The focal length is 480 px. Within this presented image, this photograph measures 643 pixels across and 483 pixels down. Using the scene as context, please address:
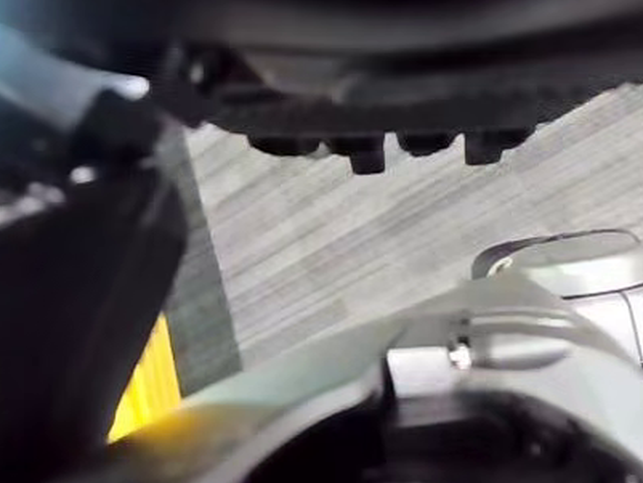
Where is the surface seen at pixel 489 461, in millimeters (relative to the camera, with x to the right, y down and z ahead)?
(21, 27, 60)

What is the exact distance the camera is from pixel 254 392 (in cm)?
6.6

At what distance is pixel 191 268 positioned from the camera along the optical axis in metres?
0.875

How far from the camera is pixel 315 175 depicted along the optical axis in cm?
78.7

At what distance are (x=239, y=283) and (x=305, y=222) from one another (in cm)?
15.4

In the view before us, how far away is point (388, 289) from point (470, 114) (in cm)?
65.2

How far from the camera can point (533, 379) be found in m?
0.107

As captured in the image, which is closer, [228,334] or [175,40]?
[175,40]

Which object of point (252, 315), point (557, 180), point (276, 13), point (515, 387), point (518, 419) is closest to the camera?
point (276, 13)

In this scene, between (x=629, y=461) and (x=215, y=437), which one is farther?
(x=629, y=461)

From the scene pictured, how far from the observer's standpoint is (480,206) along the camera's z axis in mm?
659

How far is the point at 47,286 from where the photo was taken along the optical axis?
0.049 m

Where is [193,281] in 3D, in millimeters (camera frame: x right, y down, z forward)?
(-221, 73, 868)

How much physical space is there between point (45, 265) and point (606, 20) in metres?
0.057

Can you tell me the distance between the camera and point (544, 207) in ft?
2.041

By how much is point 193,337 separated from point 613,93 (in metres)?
0.726

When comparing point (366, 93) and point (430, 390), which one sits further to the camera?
point (430, 390)

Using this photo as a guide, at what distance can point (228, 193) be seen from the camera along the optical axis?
2.827 ft

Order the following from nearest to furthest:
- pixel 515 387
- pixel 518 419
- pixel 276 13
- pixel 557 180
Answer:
1. pixel 276 13
2. pixel 518 419
3. pixel 515 387
4. pixel 557 180

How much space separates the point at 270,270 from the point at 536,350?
0.699 metres

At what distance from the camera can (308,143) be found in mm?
88

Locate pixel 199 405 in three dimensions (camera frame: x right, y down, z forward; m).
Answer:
(-0.015, 0.021, 0.063)

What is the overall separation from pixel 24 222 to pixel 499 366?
94 mm
